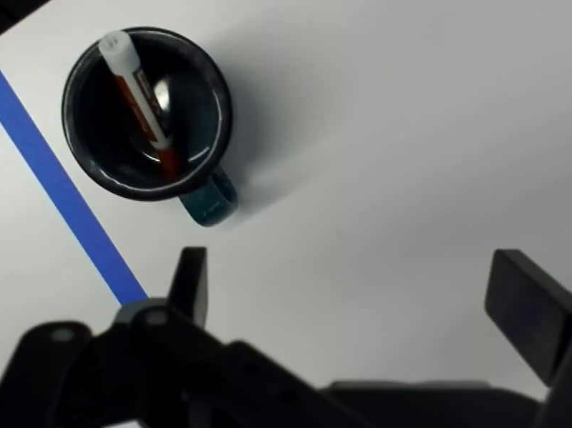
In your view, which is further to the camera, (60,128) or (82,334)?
(60,128)

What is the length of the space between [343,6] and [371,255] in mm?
189

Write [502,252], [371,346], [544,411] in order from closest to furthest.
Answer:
[544,411] → [502,252] → [371,346]

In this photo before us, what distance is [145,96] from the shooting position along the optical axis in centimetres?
31.4

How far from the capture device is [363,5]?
38.2 cm

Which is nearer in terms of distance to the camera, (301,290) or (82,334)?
(82,334)

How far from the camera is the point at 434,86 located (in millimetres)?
394

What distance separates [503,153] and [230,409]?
37.0 centimetres

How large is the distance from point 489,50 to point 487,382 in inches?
10.31

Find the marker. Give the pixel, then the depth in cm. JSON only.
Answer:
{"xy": [142, 101], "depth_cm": 31.6}

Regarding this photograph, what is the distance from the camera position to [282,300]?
1.412 ft

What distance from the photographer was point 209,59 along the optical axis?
0.30 metres

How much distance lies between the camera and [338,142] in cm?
40.2

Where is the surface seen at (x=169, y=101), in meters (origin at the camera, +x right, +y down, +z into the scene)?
(-0.088, -0.085, 0.387)

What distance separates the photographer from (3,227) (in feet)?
1.37

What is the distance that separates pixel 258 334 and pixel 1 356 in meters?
0.23

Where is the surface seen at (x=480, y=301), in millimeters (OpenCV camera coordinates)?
(153, 69, 429)

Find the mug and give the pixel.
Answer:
(201,106)

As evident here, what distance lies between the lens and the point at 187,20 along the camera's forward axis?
383 millimetres
